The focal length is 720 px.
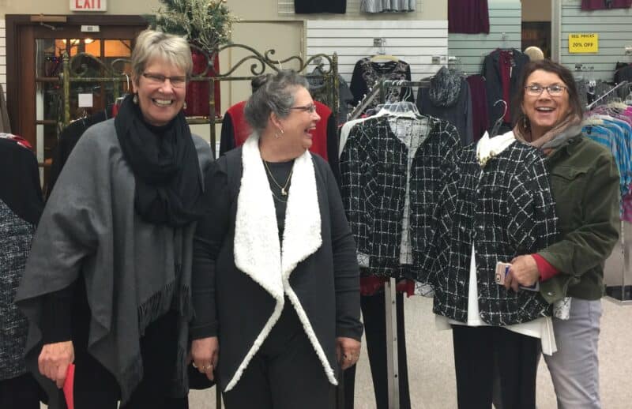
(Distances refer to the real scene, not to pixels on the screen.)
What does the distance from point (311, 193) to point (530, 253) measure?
82 cm

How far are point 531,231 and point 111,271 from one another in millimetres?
1387

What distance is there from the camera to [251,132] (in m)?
2.34

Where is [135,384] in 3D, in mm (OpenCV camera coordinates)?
(-527, 527, 2107)

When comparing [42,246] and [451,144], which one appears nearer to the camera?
[42,246]

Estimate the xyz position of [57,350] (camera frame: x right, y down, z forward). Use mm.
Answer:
(-729, 411, 2035)

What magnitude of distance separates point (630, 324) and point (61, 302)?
174 inches

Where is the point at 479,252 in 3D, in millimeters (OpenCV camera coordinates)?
(578, 168, 2545)

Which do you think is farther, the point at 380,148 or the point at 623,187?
the point at 623,187

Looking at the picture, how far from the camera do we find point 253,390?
7.28 ft

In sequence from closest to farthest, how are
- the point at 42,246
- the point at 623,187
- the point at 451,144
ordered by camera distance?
the point at 42,246 < the point at 451,144 < the point at 623,187

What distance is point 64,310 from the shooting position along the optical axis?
6.77 feet

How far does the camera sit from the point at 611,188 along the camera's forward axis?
2.46 metres

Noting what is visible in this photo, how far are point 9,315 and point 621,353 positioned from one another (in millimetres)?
3746

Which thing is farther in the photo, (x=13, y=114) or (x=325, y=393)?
(x=13, y=114)

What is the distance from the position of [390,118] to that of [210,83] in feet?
2.79

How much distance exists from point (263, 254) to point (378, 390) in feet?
4.77

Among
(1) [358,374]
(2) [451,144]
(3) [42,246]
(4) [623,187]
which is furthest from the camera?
(4) [623,187]

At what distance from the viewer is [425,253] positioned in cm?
301

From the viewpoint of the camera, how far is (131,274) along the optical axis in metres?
2.08

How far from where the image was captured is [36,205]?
8.16 feet

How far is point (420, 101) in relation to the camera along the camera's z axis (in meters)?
7.33

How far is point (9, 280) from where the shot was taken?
242 cm
